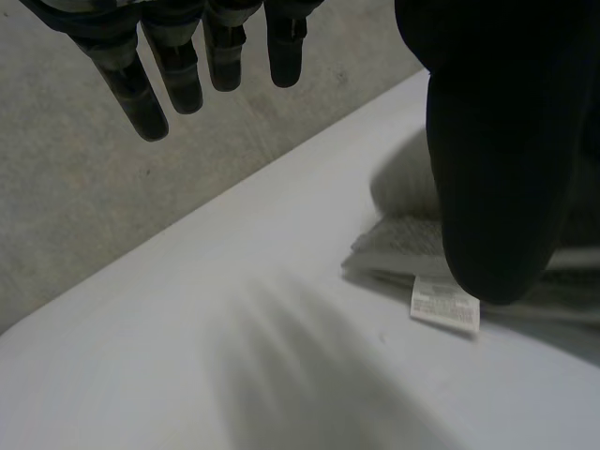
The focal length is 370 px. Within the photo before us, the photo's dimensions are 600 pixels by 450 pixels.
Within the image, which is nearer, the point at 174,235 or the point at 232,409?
the point at 232,409

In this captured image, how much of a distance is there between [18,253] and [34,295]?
75 millimetres

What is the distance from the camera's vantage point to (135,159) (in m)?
0.62

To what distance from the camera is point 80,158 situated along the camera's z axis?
58.2 cm

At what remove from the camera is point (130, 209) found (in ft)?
2.08

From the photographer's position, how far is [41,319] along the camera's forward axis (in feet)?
1.80

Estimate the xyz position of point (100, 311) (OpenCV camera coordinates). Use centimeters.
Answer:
(-25.7, 10.7, 46.9)

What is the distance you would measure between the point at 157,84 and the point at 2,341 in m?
0.47

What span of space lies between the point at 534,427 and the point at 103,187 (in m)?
0.64

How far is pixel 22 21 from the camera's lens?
51.2 centimetres

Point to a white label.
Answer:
(444, 305)

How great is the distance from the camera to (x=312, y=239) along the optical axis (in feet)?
1.24

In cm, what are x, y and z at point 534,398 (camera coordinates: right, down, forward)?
(10.6, 7.8, 16.6)

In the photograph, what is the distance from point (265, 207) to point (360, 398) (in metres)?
0.35

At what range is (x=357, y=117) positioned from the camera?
720 millimetres

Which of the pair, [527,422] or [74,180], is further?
[74,180]

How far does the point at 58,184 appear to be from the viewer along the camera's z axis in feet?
1.90

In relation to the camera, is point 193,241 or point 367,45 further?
point 367,45
